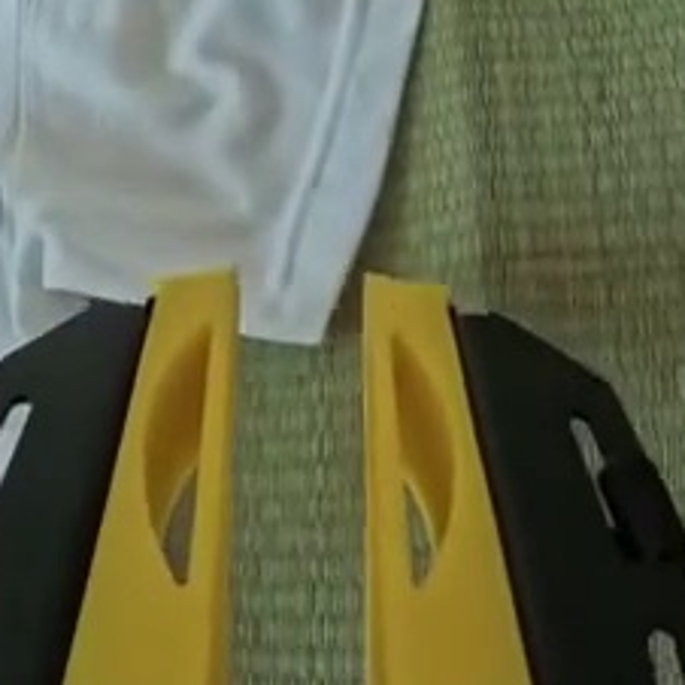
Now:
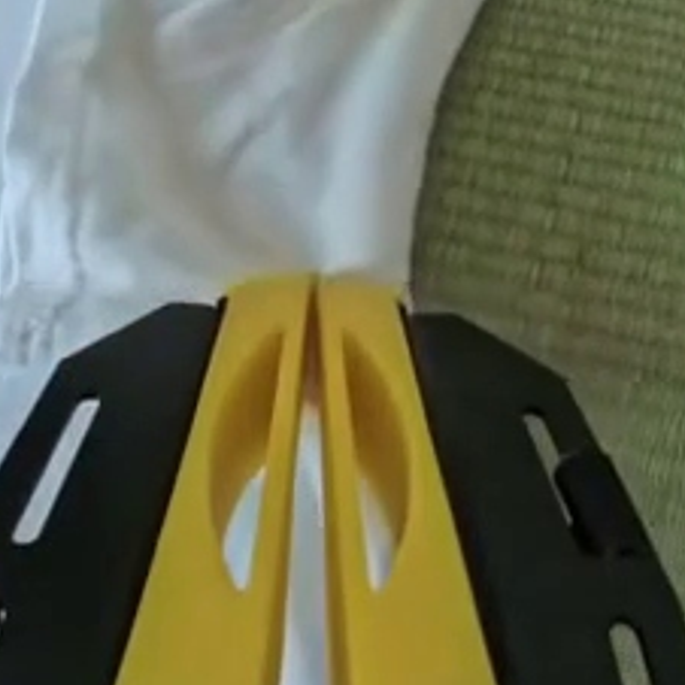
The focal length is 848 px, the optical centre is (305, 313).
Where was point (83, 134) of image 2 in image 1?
out of view
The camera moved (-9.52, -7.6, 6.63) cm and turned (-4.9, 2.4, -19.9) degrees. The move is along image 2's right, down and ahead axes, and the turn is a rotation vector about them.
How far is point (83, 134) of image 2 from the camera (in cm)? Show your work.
In image 1: out of view, so can't triangulate
Depth by eye ≈ 22.3 cm
